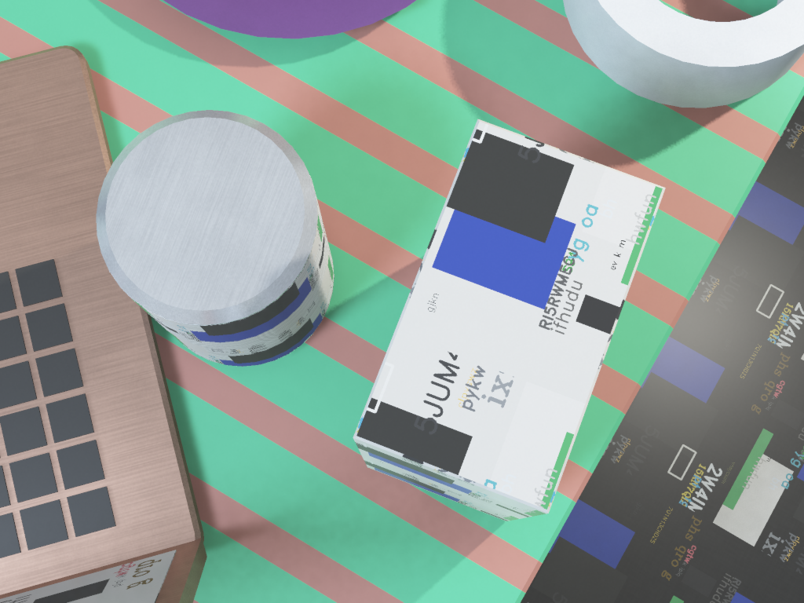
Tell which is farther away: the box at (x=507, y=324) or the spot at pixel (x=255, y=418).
spot at pixel (x=255, y=418)
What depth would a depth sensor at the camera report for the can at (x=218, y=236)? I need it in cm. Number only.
42.1
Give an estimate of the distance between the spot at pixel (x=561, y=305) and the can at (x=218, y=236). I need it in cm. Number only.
11.9
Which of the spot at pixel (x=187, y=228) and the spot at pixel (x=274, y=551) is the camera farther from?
spot at pixel (x=274, y=551)
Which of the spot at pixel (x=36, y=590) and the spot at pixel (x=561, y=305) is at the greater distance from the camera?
spot at pixel (x=36, y=590)
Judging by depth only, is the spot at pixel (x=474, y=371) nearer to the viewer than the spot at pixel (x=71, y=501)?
Yes.
